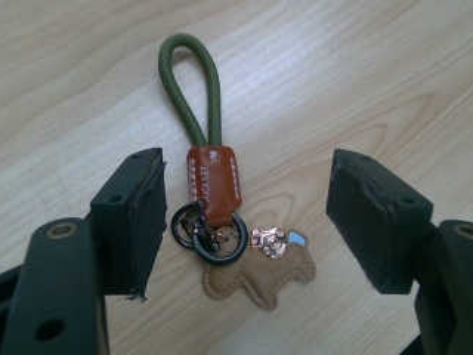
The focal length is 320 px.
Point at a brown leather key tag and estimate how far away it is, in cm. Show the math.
Pixel: (213, 170)
Opposite edges: (208, 145), (220, 225)
Span in pixels = √((220 - 208)² + (225 - 145)²) = 81 px
Physical span ≈ 4.1 cm
Depth = focal length × physical span / span in pixels = 320 × 4.1 / 81 = 16.2 cm
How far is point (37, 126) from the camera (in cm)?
16.4
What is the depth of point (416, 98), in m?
0.203
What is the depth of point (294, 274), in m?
0.164
